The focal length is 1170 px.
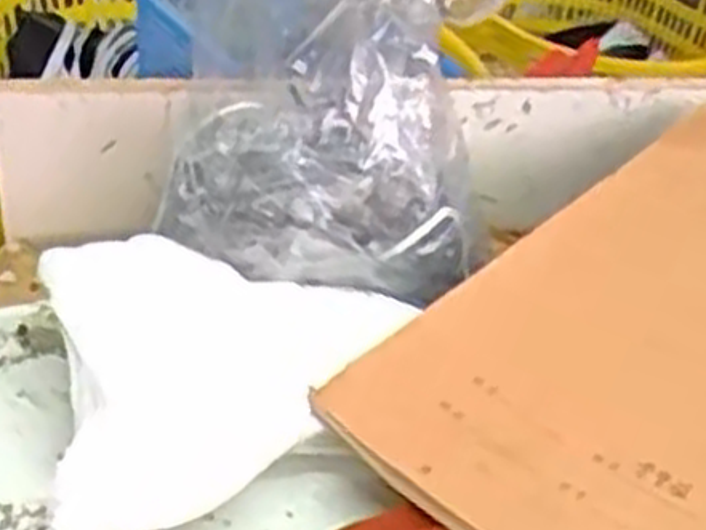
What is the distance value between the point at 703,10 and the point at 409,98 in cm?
201.7

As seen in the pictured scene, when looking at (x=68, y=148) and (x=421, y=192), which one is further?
(x=68, y=148)

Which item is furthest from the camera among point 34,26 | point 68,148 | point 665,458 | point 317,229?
point 34,26

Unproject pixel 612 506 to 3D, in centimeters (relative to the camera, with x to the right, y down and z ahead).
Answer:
(8.5, 8.0, 40.0)

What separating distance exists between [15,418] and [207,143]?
140 mm

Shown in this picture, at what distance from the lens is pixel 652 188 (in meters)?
0.540

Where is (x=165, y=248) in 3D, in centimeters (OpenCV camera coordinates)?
(-8.2, -0.7, 50.8)

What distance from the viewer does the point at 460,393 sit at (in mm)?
445

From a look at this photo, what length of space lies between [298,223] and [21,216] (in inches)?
6.92

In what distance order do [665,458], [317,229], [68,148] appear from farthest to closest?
[68,148] → [317,229] → [665,458]

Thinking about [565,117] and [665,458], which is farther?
[565,117]

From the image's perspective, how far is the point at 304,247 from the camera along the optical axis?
48.5cm

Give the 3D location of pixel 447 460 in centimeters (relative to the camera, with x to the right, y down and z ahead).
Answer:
(3.3, 6.8, 41.6)

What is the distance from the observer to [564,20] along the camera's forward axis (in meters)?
2.663

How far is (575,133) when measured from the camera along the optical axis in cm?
59.0

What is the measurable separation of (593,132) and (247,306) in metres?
0.203

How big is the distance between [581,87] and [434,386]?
0.651 feet

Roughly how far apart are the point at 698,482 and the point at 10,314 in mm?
306

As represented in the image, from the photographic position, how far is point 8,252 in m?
0.581

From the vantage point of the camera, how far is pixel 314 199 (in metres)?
0.470

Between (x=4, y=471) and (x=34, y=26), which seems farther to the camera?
(x=34, y=26)

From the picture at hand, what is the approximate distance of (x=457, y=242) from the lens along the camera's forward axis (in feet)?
1.701

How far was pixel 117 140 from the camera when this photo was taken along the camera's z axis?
562 millimetres
